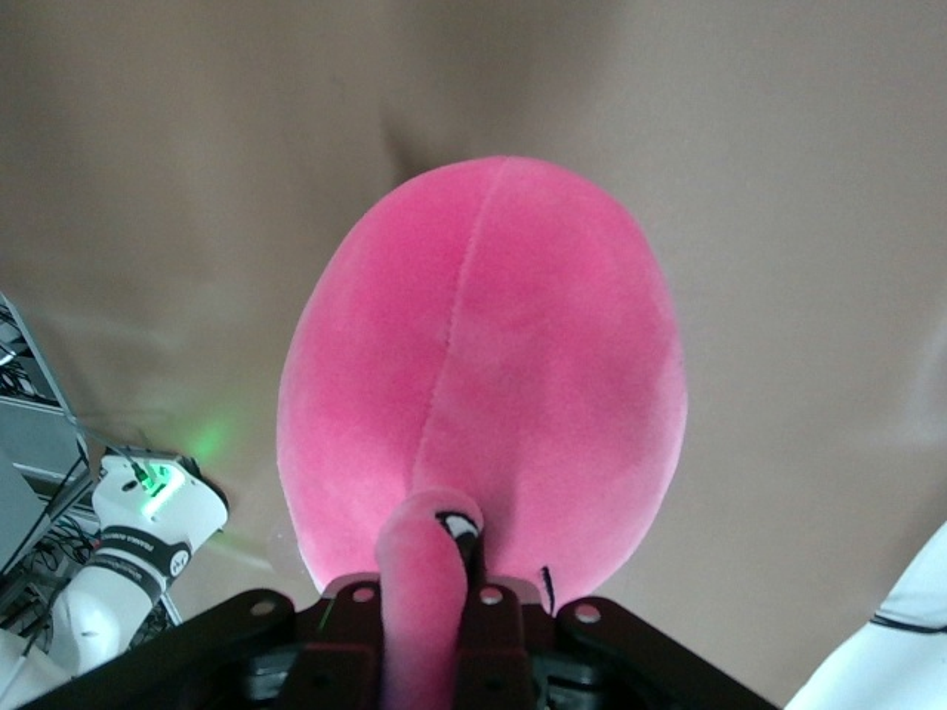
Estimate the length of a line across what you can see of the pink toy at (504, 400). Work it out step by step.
True size ≈ 13.1 cm
Endpoints: (294, 520), (671, 306)
Apparent size = sqrt((671 - 294)^2 + (520 - 306)^2) = 434 px
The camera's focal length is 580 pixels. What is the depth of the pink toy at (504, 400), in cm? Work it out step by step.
Distance = focal length * true size / apparent size = 580 * 13.1 / 434 = 17.5 cm
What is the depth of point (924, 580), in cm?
66.8
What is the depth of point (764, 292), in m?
0.51
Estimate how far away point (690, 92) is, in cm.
43.0
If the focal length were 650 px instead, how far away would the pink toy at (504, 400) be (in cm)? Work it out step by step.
Distance = focal length * true size / apparent size = 650 * 13.1 / 434 = 19.6 cm
